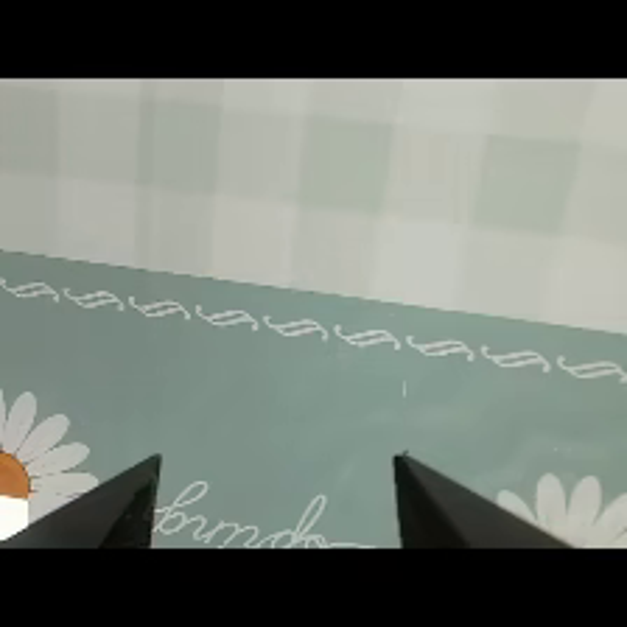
Estimate the camera's range to the surface at <407, 435>.
around 32.7 cm

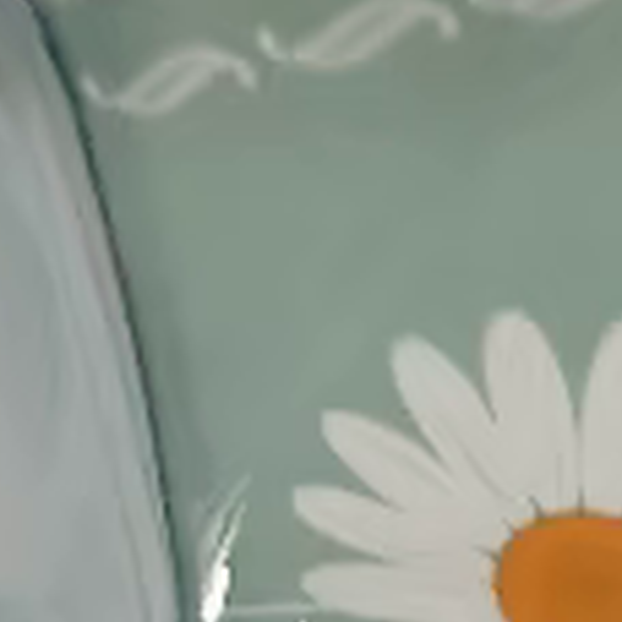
Estimate the camera's range to the surface at <13, 215>.
around 24.6 cm

